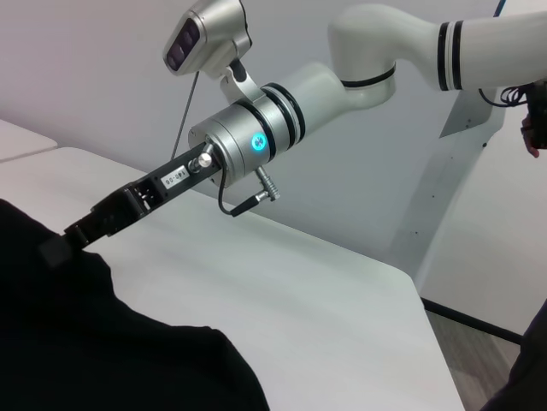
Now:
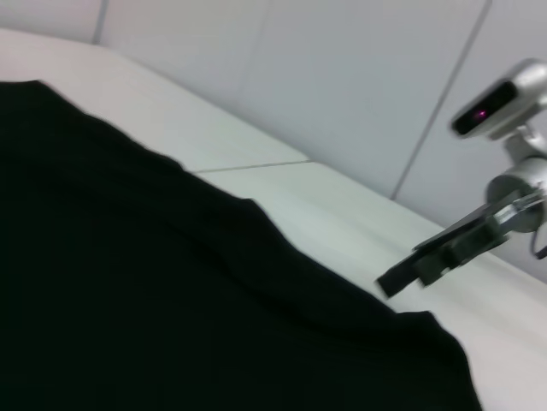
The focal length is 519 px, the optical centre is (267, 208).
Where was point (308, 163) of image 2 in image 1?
[54, 150]
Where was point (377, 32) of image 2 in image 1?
out of view
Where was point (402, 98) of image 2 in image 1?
[157, 62]
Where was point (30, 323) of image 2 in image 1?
out of view
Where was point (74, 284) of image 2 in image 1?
out of view
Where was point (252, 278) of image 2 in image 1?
out of view
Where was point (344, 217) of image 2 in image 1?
hidden
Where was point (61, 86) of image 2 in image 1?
out of view
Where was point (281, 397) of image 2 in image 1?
out of view
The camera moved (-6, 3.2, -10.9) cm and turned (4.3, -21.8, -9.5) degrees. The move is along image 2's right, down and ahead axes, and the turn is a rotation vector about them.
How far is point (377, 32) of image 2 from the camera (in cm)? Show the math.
Same point in image 1: out of view, so can't triangulate
Depth by eye ≈ 90.7 cm
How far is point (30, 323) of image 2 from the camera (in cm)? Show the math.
Same point in image 1: out of view, so can't triangulate
Depth by eye ≈ 31.9 cm
